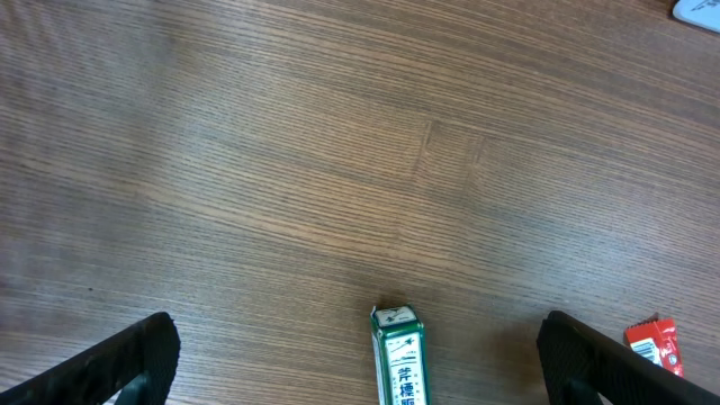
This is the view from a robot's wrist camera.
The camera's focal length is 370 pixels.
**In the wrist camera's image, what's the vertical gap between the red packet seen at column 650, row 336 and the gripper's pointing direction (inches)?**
down by 5.4

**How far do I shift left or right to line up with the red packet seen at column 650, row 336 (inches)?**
right by 8.6

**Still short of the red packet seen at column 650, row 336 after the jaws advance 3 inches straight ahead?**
yes

